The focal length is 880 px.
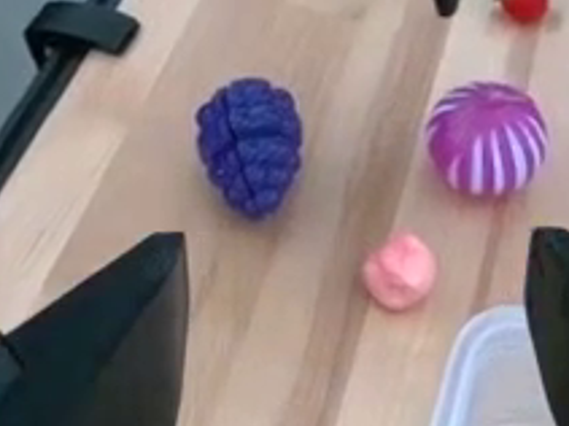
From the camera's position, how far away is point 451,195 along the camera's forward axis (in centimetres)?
40.6

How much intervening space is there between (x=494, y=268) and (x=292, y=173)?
0.319 ft

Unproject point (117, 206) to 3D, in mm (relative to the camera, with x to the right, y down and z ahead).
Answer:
(-79, -4, 411)

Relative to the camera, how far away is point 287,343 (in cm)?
36.8

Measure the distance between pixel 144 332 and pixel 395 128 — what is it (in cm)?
35.7

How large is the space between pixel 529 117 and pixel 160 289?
1.055ft

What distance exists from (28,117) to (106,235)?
0.089 metres

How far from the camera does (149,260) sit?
9.5 cm

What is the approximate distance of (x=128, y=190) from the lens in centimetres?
41.5

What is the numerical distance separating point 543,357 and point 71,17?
41.7 cm

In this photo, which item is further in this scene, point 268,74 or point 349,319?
point 268,74

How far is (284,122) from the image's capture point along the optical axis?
38.6cm

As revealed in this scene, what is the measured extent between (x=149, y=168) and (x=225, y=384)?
0.117 meters

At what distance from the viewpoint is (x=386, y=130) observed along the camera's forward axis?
0.429 meters

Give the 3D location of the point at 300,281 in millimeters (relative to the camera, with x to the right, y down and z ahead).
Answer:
(7, 29, 385)

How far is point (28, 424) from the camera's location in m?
0.062

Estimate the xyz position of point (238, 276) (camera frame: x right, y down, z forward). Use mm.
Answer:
(-20, 27, 387)

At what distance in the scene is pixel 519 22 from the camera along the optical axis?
1.535 feet

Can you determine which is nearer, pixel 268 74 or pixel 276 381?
pixel 276 381

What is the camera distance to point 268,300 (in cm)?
38.0
